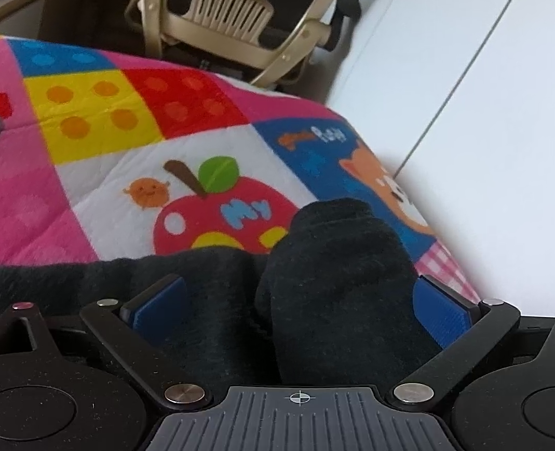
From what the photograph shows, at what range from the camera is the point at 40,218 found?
19.8 centimetres

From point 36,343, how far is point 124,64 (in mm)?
315

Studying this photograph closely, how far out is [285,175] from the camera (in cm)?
32.9

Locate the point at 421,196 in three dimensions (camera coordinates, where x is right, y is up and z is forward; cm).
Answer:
(21.5, 4.0, 55.9)

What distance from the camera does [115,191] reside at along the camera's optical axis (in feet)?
0.78

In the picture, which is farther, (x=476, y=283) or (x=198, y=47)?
(x=198, y=47)

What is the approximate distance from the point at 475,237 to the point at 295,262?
1.235 ft

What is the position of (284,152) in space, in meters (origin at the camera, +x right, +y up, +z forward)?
(0.006, 0.066, 0.349)

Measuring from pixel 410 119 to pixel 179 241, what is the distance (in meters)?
0.51

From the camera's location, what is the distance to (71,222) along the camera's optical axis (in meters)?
0.21

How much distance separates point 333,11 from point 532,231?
76.4cm

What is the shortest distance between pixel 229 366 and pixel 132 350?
0.245 ft

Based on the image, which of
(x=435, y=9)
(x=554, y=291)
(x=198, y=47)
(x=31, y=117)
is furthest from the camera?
(x=198, y=47)

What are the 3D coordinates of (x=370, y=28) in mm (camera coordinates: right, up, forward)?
(213, 450, 801)

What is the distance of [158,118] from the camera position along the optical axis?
296mm

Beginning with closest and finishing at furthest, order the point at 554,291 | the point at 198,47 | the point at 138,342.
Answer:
1. the point at 138,342
2. the point at 554,291
3. the point at 198,47

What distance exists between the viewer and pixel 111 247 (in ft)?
0.70

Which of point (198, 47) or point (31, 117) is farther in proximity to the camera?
point (198, 47)

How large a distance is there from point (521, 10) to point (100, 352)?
1.927 ft

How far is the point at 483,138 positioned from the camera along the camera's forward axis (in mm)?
459

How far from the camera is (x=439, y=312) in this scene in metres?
0.12

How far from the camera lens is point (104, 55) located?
32.1 cm

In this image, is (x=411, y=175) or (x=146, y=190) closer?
(x=146, y=190)
